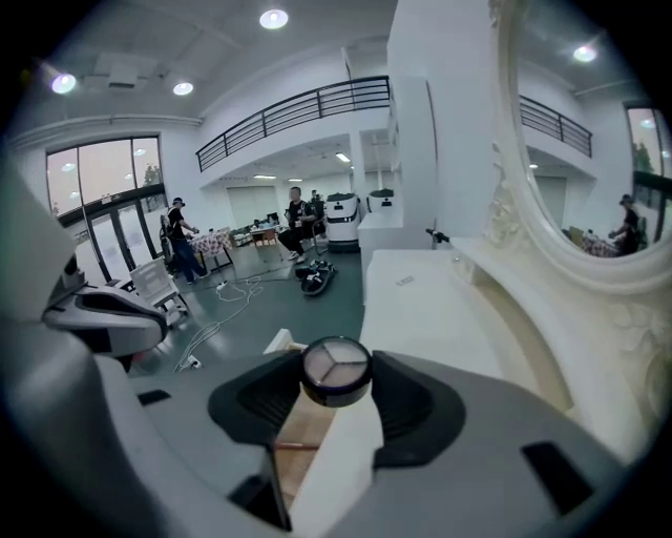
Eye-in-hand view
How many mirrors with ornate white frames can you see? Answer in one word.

One

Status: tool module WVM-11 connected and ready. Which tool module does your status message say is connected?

WVM-11

Can you tell me which is farther away, the point at (289, 316) or the point at (418, 191)?

The point at (289, 316).

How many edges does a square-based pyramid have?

Eight edges

Report the point-to-point distance between the point at (331, 284) and the seated person at (296, 226). Roughly is fine.

130cm.

I need the depth offset of the seated person at (296, 226) relative to the point at (476, 335), please. Roughly is fine.

243cm.

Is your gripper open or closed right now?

Partly closed, around an object

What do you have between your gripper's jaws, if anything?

You are holding a small round dark-rimmed case with three sections on its face.

Which is closest to the camera between the point at (336, 265) and the point at (218, 172)?

The point at (336, 265).

